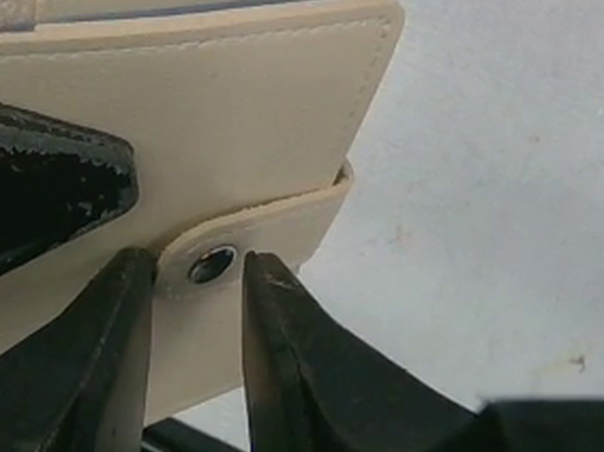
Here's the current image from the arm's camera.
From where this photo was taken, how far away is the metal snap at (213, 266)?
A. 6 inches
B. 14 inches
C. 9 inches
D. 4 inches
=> A
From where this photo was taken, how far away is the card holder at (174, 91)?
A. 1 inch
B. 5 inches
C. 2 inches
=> B
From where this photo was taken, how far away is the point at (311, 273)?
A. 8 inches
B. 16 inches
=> B
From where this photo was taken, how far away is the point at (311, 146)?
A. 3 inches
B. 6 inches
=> B
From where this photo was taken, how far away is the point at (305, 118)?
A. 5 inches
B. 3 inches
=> A
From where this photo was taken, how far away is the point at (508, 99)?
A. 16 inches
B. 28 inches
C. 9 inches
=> A
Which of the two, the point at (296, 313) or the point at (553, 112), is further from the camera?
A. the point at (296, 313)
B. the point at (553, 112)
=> B
